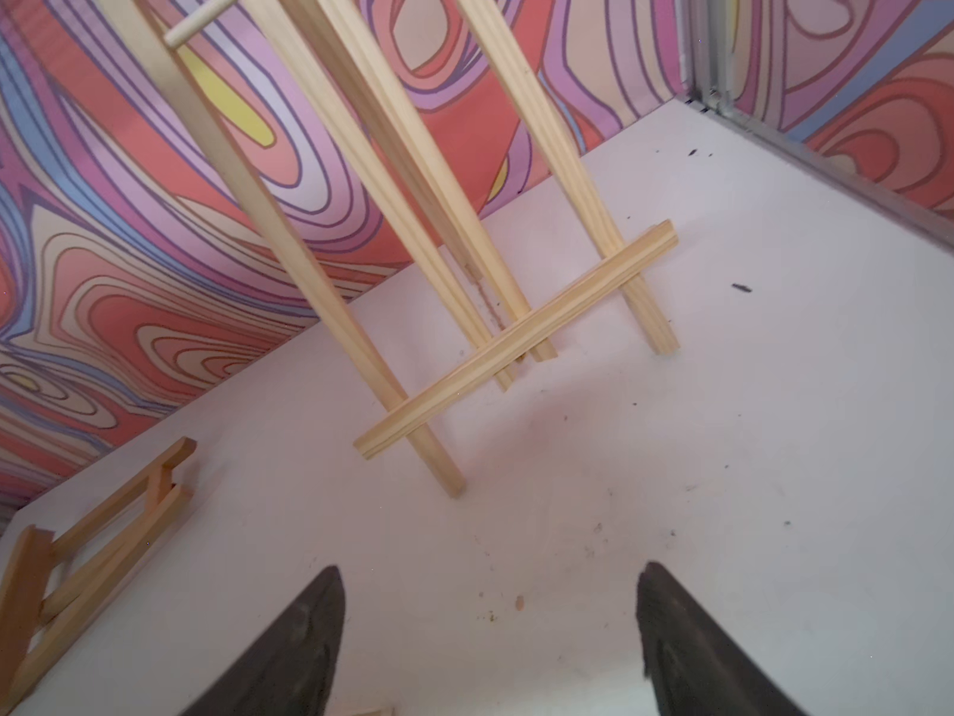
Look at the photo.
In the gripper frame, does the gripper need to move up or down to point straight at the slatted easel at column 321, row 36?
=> Move the gripper up.
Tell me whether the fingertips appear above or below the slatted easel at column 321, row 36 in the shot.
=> In the shot, the fingertips are below the slatted easel at column 321, row 36.
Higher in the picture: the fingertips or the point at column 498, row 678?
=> In the picture, the fingertips appear higher than the point at column 498, row 678.
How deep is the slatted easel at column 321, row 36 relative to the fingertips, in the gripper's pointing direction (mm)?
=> 183 millimeters or so.
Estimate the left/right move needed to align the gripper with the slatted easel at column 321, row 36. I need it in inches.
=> 3.5 inches to the left.
